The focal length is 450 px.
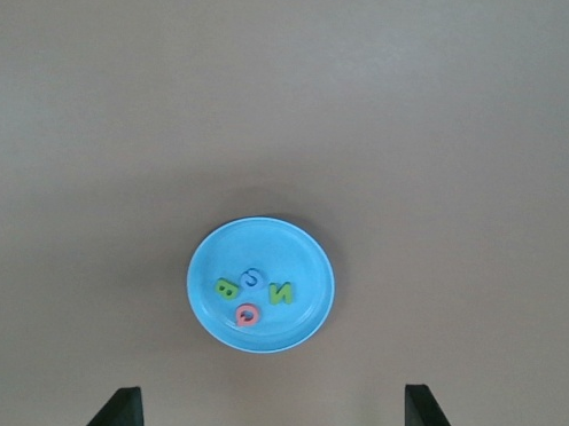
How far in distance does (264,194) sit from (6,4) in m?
0.38

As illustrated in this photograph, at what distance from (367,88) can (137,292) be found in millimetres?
418

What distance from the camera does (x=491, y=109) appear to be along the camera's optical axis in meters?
0.55

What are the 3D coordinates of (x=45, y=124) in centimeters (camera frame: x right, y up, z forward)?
(-30.6, 11.3, 58.3)

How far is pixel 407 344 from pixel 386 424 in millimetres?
142

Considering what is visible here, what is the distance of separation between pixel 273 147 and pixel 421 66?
0.21 metres

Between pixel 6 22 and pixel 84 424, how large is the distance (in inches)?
22.75

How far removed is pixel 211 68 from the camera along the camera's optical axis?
55.7cm

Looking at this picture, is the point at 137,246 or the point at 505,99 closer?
the point at 505,99

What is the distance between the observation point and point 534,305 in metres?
0.61

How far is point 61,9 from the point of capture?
55.0 centimetres

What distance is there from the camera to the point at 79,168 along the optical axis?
1.951 feet

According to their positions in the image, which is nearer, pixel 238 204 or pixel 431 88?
pixel 431 88

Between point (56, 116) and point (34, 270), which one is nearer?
point (56, 116)

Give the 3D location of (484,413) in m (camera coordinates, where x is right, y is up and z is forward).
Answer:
(0.307, -0.309, 0.652)

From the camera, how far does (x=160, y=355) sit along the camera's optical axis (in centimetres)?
65.4

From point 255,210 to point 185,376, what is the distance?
0.917ft

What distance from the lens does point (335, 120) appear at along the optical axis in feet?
1.85

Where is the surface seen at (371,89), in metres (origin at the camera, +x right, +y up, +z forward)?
(0.108, 0.153, 0.553)

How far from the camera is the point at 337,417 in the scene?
2.182ft

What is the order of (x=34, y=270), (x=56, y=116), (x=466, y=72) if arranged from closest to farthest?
1. (x=466, y=72)
2. (x=56, y=116)
3. (x=34, y=270)

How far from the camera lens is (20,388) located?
68.0 cm

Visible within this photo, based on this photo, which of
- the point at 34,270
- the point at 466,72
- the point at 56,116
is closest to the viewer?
the point at 466,72
